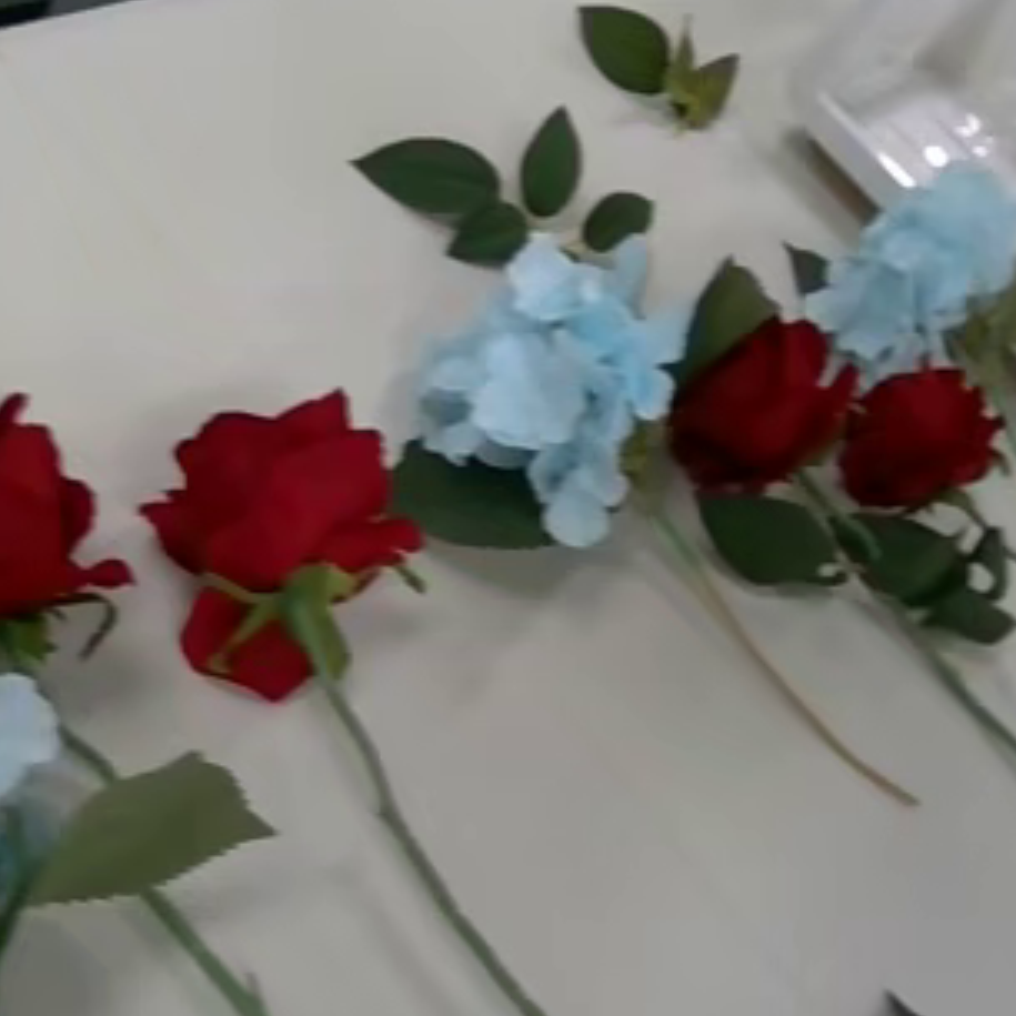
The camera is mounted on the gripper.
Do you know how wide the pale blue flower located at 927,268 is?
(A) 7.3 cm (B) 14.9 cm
A

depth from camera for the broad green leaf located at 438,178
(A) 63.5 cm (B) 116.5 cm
A

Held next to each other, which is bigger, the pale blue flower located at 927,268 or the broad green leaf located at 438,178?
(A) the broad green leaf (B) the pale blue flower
B

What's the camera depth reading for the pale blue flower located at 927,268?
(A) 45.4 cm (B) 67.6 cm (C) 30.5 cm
B

